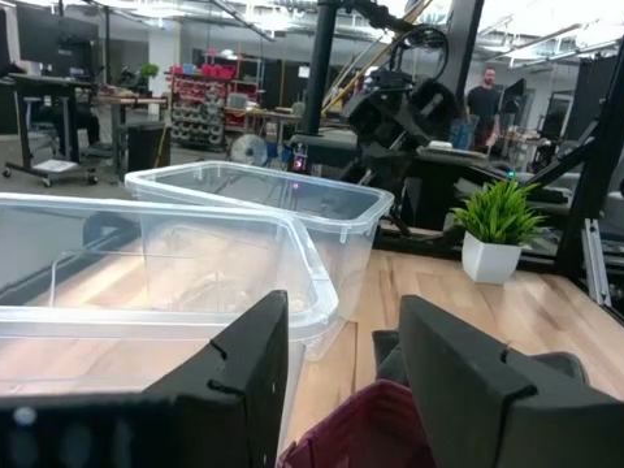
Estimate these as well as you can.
So how far away from us is the surface at (150, 18) in this picture, in centimetres? Number only. 426
Depth check: is the surface at (602, 139) in front of the surface at (242, 42) from the camera's point of view? Reply YES or NO. YES.
What's the z-distance of the surface at (173, 42) from the camera, in centimetres? Number only. 431
what depth is the surface at (287, 42) at
Measure in centimetres. Number only. 426
Let me know whether the surface at (7, 116) is farther from the camera than 300 cm. Reply YES or NO. YES.
What depth does the camera see the surface at (87, 133) at, in centimetres? Number only. 405
Give me the direct distance from the surface at (173, 42) to the surface at (150, 18). Measure in centimetres. Number only. 32
